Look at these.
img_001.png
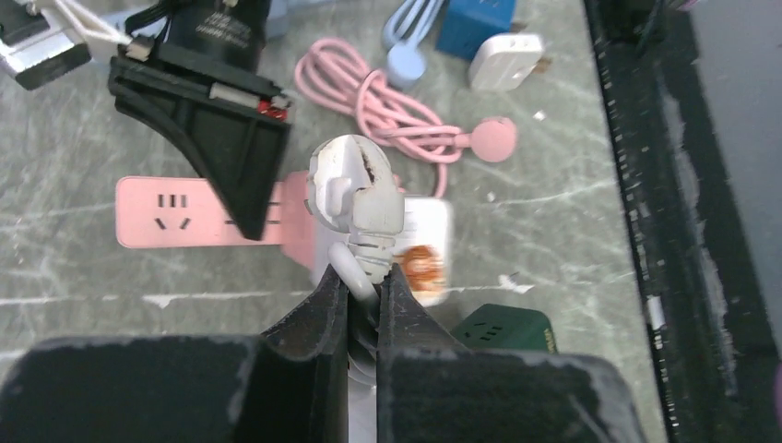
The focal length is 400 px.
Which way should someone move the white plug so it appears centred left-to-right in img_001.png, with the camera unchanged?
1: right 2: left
2: left
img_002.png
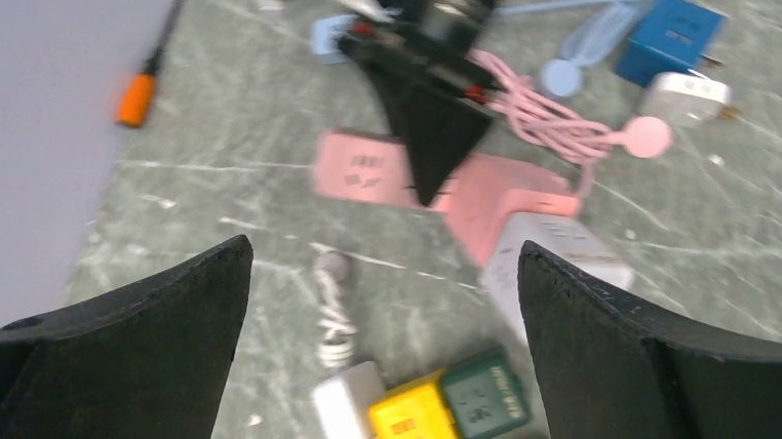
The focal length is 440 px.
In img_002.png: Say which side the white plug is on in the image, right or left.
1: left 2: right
2: right
